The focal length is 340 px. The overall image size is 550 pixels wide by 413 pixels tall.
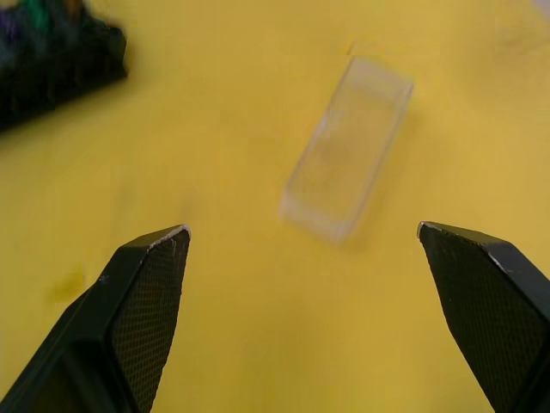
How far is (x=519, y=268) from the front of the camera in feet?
0.221

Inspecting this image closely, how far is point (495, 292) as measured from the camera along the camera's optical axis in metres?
0.068

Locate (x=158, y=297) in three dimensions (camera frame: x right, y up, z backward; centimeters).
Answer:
(-2.6, -2.1, -7.6)

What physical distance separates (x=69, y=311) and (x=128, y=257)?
0.048ft

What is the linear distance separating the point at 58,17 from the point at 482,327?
0.209 metres

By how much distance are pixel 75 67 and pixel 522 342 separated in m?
0.201

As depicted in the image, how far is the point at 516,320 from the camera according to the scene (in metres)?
0.062

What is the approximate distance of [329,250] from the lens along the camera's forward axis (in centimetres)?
14.0

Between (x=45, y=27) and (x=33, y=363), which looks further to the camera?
(x=45, y=27)

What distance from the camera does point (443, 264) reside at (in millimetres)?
90

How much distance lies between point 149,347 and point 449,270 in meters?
0.074

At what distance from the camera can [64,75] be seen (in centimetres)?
16.6

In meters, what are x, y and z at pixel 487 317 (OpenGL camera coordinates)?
(0.045, -0.024, -0.070)

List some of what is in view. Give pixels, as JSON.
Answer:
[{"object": "clear cover", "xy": [346, 148]}]

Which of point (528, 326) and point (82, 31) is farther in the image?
point (82, 31)

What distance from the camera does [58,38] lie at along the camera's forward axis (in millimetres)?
158

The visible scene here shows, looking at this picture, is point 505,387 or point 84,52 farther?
point 84,52

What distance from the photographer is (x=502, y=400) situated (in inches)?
2.63
